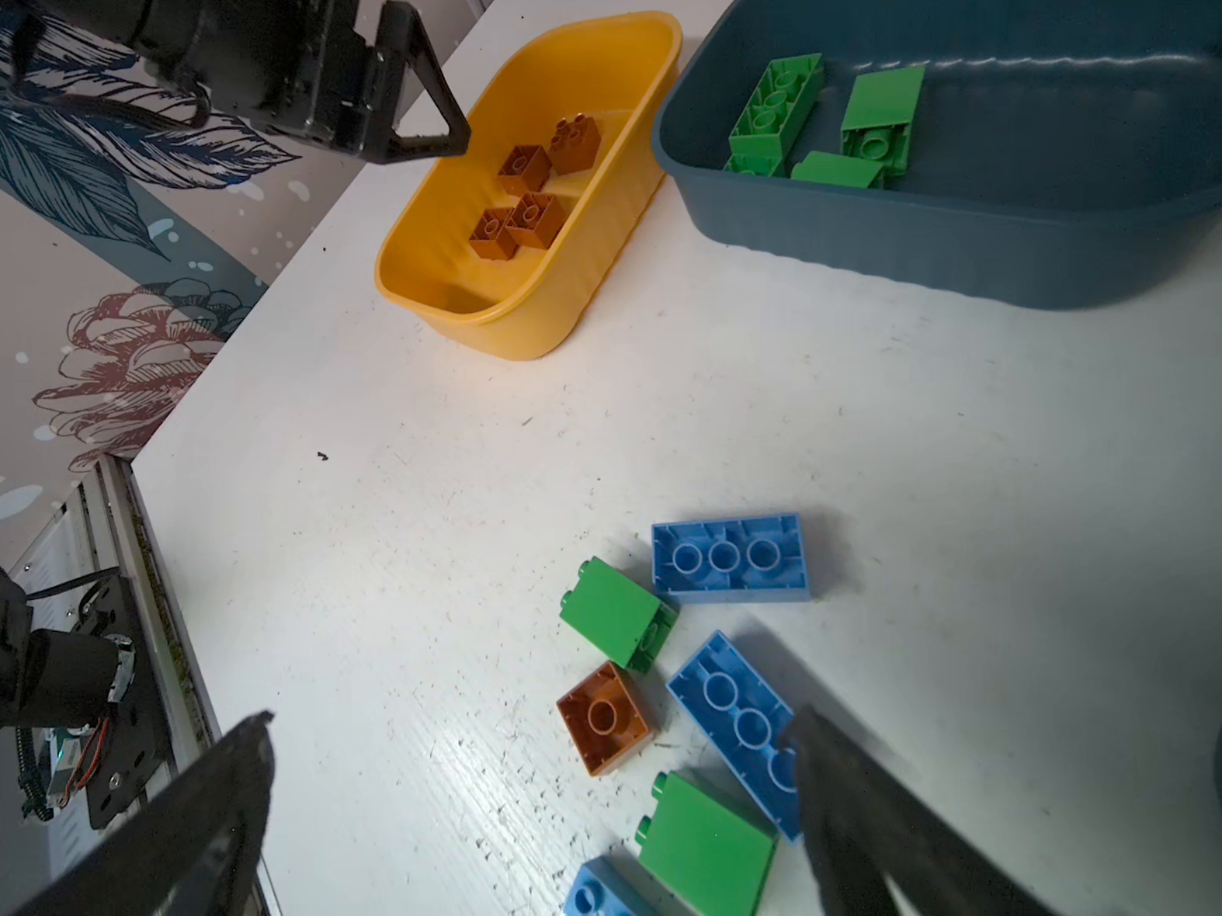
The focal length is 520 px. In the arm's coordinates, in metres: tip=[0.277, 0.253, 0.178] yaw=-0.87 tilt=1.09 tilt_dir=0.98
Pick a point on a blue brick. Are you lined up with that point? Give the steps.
Blue brick: pixel (720, 688)
Where the gripper would land if it went straight down: (712, 763)
Error right in the image ≈ 0.011 m
Error up in the image ≈ 0.025 m
Image right, in the arm's axes = (cos(yaw), sin(yaw)) = (cos(-0.87), sin(-0.87)) = (0.645, -0.764)
Image up, in the arm's axes = (-sin(yaw), cos(yaw)) = (0.764, 0.645)
Move = error right * image right + error up * image up = 0.011 * (0.645, -0.764) + 0.025 * (0.764, 0.645) = (0.026, 0.008) m
Target = tip + move = (0.277, 0.253) + (0.026, 0.008) = (0.303, 0.261) m
Length of the move = sqrt(0.026^2 + 0.008^2) = 0.027 m
Lined up (within 0.02 m)? 0.027 >= 0.02, so no
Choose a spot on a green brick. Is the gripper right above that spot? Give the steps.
Green brick: pixel (611, 610)
Where the gripper would land if it went straight down: (712, 763)
Error right in the image ≈ -0.028 m
Error up in the image ≈ 0.055 m
Image right, in the arm's axes = (cos(yaw), sin(yaw)) = (cos(-0.87), sin(-0.87)) = (0.645, -0.764)
Image up, in the arm's axes = (-sin(yaw), cos(yaw)) = (0.764, 0.645)
Move = error right * image right + error up * image up = -0.028 * (0.645, -0.764) + 0.055 * (0.764, 0.645) = (0.024, 0.057) m
Target = tip + move = (0.277, 0.253) + (0.024, 0.057) = (0.301, 0.310) m
Length of the move = sqrt(0.024^2 + 0.057^2) = 0.062 m
Lined up (within 0.02 m)? 0.062 >= 0.02, so no
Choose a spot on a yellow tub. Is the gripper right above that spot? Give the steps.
Yellow tub: pixel (601, 67)
Where the gripper would land if it went straight down: (712, 763)
Error right in the image ≈ 0.007 m (measured parallel to the ground, though from here the point appears left of the landing spot)
Error up in the image ≈ 0.431 m
Image right, in the arm's axes = (cos(yaw), sin(yaw)) = (cos(-0.87), sin(-0.87)) = (0.645, -0.764)
Image up, in the arm's axes = (-sin(yaw), cos(yaw)) = (0.764, 0.645)
Move = error right * image right + error up * image up = 0.007 * (0.645, -0.764) + 0.431 * (0.764, 0.645) = (0.334, 0.273) m
Target = tip + move = (0.277, 0.253) + (0.334, 0.273) = (0.611, 0.526) m
Length of the move = sqrt(0.334^2 + 0.273^2) = 0.431 m
Lined up (within 0.02 m)? 0.431 >= 0.02, so no
